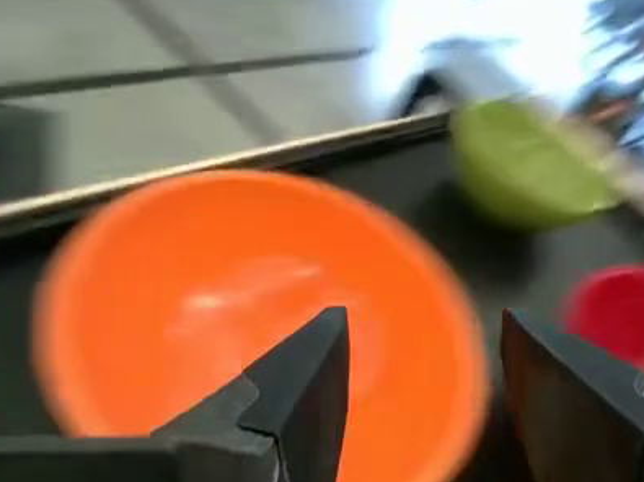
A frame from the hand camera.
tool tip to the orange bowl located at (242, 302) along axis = 22.8 centimeters.
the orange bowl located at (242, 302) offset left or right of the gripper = 10.2 centimeters to the left.
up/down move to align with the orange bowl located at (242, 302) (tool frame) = 10.6 centimeters down.
